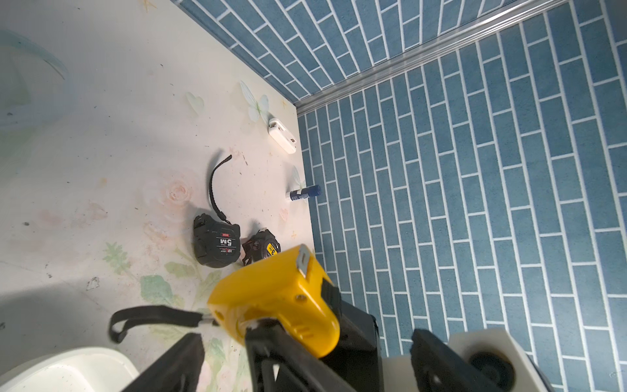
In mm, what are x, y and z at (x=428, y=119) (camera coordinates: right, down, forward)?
(329, -229, 590)

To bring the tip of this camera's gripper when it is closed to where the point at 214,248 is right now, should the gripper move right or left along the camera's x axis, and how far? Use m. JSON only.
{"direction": "left", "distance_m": 0.134}

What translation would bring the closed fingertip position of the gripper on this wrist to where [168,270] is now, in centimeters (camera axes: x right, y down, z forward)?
(-18.8, 2.7, 20.5)

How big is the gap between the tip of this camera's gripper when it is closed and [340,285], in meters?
0.650

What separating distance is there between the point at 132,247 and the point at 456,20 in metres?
0.780

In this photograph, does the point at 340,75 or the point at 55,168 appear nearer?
the point at 55,168

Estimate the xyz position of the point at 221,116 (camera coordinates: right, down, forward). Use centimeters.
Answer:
(-16.4, -16.9, 42.3)

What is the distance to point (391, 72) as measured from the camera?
620 millimetres

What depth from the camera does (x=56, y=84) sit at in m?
0.225

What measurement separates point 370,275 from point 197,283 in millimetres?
500

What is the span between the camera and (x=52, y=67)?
0.733 ft

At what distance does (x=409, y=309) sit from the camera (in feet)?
2.045

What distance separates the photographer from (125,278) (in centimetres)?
25.5

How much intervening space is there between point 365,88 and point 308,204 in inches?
14.74

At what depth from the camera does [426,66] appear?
58.8 cm

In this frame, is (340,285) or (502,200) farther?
(340,285)

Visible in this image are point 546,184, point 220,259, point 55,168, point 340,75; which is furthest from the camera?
point 340,75

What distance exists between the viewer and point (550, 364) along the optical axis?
1.618ft

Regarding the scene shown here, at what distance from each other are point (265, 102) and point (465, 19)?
51.9 centimetres

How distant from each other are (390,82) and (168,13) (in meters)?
0.540

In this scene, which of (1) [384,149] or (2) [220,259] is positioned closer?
(2) [220,259]

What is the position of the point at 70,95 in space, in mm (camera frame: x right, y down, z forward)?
(-250, -114, 233)

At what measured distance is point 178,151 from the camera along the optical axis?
33.6 centimetres

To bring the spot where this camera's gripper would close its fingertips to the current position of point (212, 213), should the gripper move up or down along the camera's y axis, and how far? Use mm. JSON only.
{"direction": "up", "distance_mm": 45}

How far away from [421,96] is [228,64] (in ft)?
1.626

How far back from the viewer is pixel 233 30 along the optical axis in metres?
0.473

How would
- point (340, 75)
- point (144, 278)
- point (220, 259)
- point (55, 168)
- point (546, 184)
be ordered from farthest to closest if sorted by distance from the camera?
point (340, 75)
point (546, 184)
point (220, 259)
point (144, 278)
point (55, 168)
